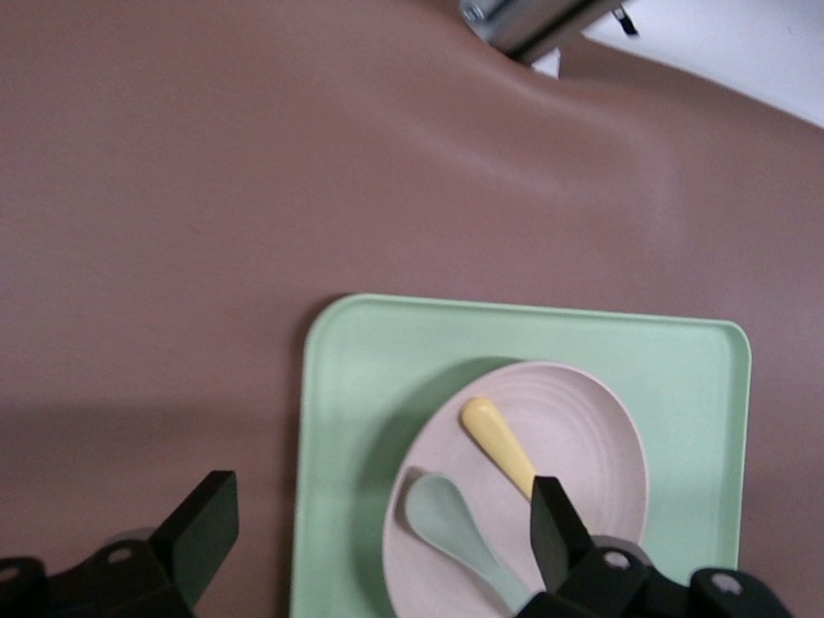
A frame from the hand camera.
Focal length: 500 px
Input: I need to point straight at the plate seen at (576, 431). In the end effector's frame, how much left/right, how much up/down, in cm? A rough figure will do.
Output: 12 to the right / 3 down
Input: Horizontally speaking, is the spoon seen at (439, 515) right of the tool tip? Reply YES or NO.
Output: YES.
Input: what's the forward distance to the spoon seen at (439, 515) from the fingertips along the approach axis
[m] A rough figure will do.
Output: 0.13
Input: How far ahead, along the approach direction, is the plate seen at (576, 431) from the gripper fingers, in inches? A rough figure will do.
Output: 7
